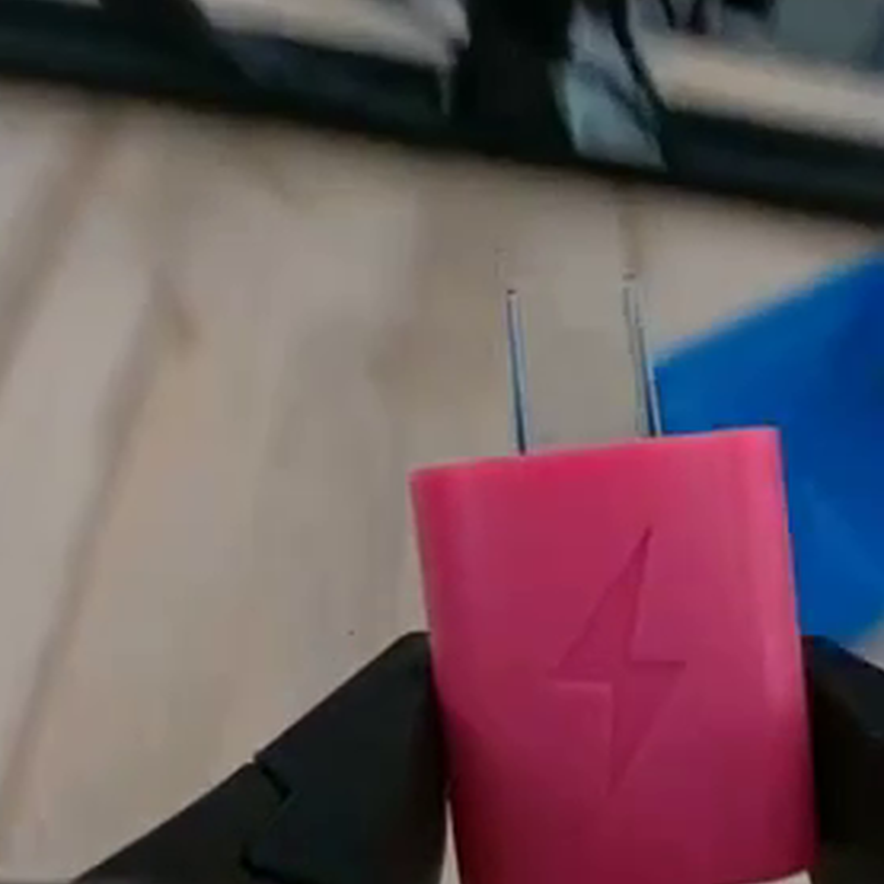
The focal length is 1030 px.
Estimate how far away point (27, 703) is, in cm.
27.4
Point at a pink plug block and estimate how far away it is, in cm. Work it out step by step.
Location: (617, 659)
Endpoints: (439, 693), (800, 649)
Span in the image = √((800 − 439)² + (693 − 649)²) = 364 px
True span ≈ 3.1 cm
Distance from the camera = focal length × true span ÷ span in the image = 1030 × 3.1 ÷ 364 = 8.8 cm
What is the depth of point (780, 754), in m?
0.086
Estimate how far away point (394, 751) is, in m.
0.077
